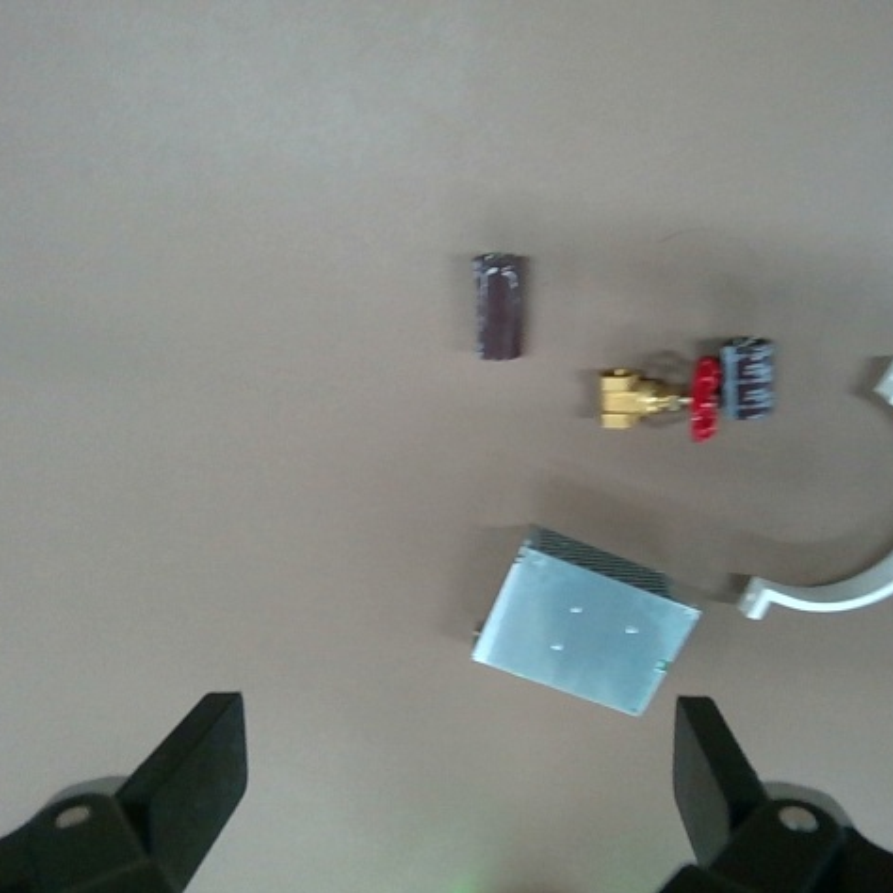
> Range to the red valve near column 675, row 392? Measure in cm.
Maybe 45.7 cm.
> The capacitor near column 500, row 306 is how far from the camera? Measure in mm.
It's about 440 mm away.
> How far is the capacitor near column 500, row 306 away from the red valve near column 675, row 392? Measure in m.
Roughly 0.122 m in a straight line.
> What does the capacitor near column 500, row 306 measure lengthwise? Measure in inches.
Estimated 2.5 in.
